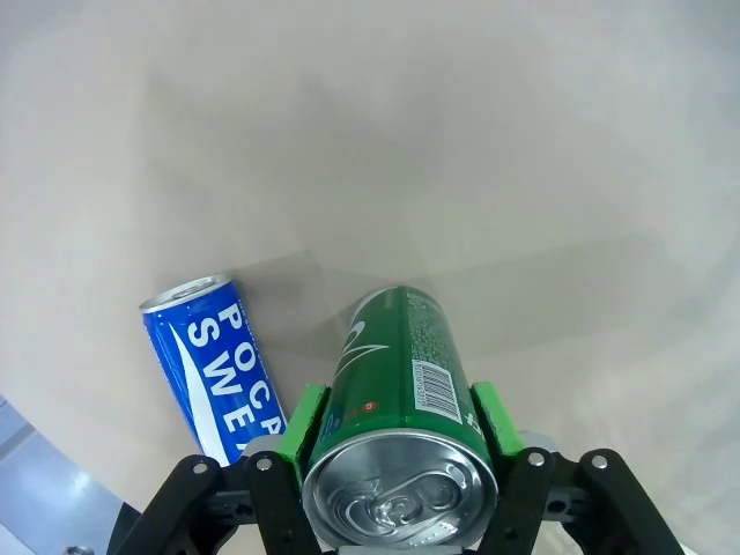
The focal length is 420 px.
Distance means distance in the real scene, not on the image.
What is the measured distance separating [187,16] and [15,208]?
6.98 inches

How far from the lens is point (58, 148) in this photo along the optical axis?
20.2cm

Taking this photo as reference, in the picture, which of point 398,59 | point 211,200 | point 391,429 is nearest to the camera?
point 391,429

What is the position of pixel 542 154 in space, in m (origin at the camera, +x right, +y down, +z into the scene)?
(0.087, -0.065, 0.191)

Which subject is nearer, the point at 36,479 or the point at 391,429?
the point at 391,429

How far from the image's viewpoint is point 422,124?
0.629ft

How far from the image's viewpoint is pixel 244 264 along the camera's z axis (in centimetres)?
21.5

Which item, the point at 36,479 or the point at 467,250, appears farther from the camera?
the point at 36,479

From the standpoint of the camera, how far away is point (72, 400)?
0.825ft

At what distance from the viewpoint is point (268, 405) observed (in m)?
0.21

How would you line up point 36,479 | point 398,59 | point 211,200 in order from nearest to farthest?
point 398,59, point 211,200, point 36,479

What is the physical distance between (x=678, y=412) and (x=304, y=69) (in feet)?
1.05

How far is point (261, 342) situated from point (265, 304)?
0.074 feet

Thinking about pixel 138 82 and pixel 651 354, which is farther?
pixel 651 354

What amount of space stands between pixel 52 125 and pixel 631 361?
0.39 metres

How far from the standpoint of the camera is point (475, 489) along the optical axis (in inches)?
3.77

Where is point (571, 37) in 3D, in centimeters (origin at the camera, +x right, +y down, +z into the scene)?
(10.6, -12.9, 17.4)

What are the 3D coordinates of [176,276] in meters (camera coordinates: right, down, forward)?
(-0.108, -0.004, 0.219)

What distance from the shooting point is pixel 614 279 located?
0.21 meters

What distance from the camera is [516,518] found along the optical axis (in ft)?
0.24

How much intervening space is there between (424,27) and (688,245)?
7.62 inches

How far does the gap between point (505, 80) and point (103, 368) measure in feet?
0.98

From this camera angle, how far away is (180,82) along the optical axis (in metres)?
0.19
